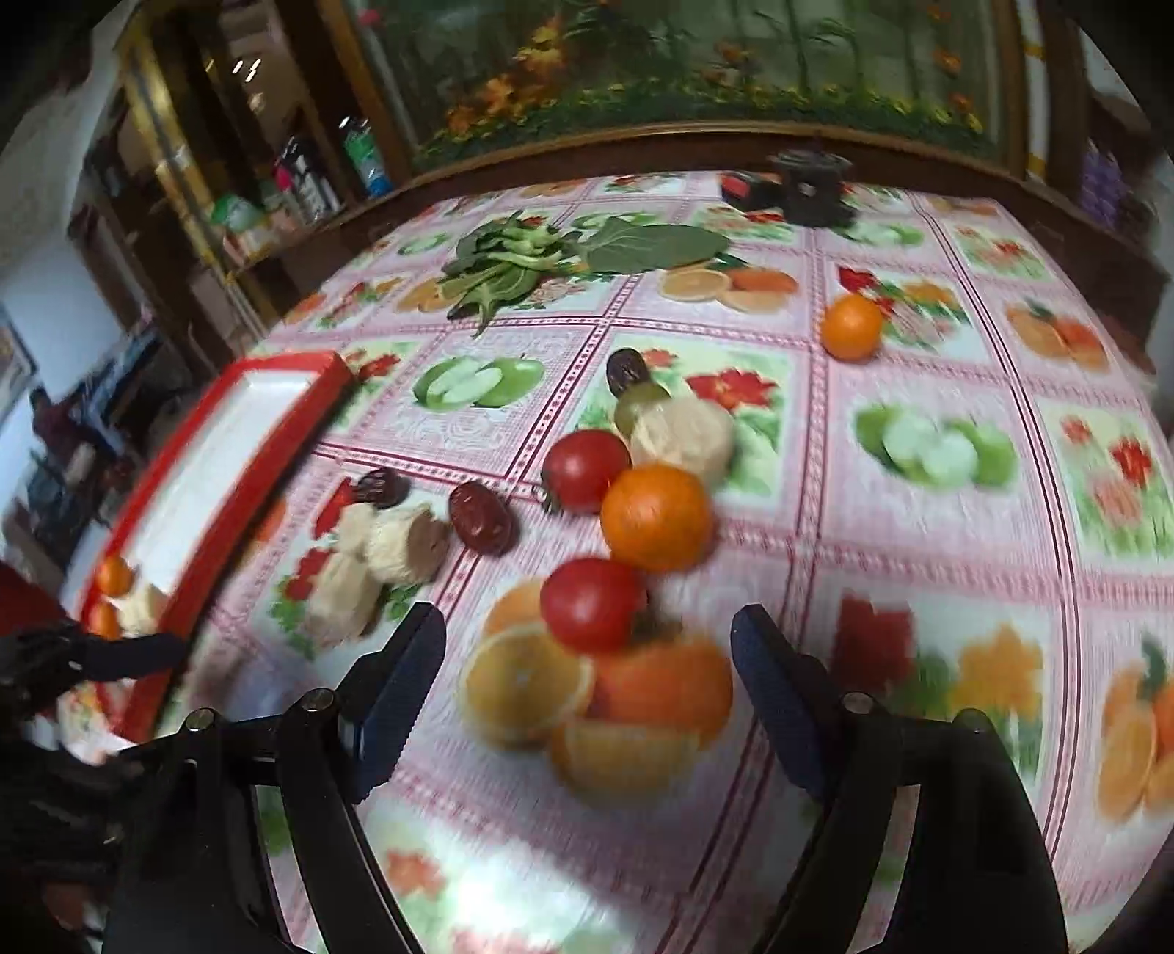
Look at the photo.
### Given the round red tomato and the small green fruit, return the one farther from the camera.
the small green fruit

### The round red tomato near (595, 604) to the small green fruit near (635, 407), how far in inches? No need to be exact.
3 inches

### With the gripper opened to 0.61 inches, will the larger orange mandarin fit between the fingers?
nope

### teleop here, will the round red tomato fit between the pads at 0.6 inches open?
nope

